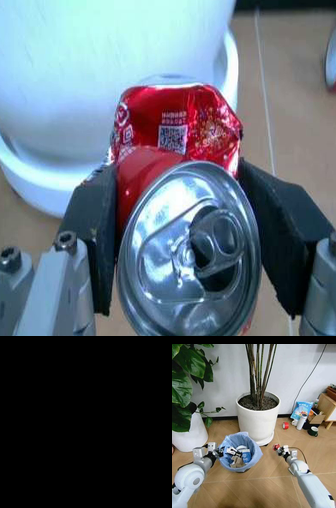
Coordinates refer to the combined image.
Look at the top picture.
I'd like to know the distance between the spot at pixel (155, 52) and the dented red can @ (176, 126).
(a) 18.5 cm (b) 10.8 cm (c) 31.8 cm (d) 6.3 cm

b

Tell me the distance between the camera and the dented red can @ (176, 126).
(a) 27.8 cm (b) 14.0 cm

b

What's nearer the camera in this picture, the spot at pixel (37, 96) or the spot at pixel (10, 207)?
(a) the spot at pixel (10, 207) (b) the spot at pixel (37, 96)

b

